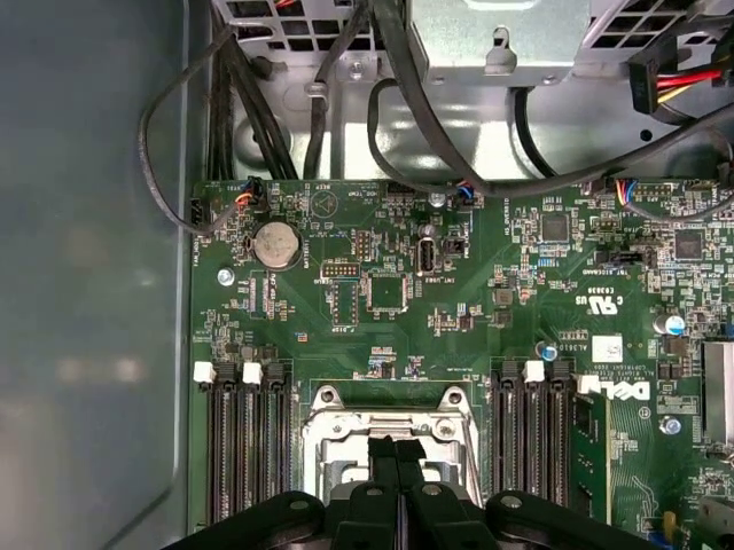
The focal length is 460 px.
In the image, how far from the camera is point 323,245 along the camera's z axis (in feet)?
0.666

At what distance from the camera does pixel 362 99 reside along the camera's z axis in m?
0.219

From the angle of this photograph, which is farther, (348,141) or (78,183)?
(348,141)

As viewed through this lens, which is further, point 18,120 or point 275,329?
point 275,329

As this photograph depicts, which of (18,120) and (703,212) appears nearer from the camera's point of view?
(18,120)

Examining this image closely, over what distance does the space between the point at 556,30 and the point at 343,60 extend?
120mm

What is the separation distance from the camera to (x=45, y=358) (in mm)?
120

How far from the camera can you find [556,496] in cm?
19.2

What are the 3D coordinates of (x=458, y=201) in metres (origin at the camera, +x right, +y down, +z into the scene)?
(0.038, -0.034, 0.190)

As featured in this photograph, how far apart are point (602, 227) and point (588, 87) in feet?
0.234

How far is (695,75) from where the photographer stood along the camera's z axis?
154 millimetres

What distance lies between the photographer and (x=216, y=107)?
0.221m

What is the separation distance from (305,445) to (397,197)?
116 mm

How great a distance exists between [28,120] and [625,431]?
23.9 cm

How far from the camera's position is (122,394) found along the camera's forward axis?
0.157m

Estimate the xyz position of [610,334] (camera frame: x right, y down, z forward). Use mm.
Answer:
(106, 23, 197)

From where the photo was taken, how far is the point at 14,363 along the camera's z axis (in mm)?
110
